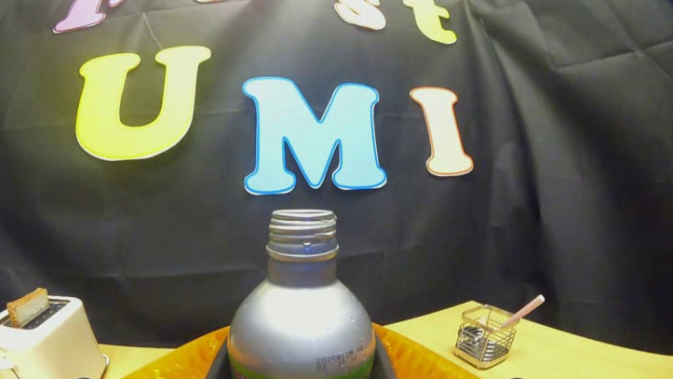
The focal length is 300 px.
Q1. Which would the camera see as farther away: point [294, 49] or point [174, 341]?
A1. point [294, 49]

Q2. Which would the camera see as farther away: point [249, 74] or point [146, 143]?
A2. point [249, 74]

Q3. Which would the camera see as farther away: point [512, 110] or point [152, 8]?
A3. point [512, 110]

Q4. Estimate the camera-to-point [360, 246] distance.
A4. 26.1 inches

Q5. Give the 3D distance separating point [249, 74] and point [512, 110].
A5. 35.3 inches

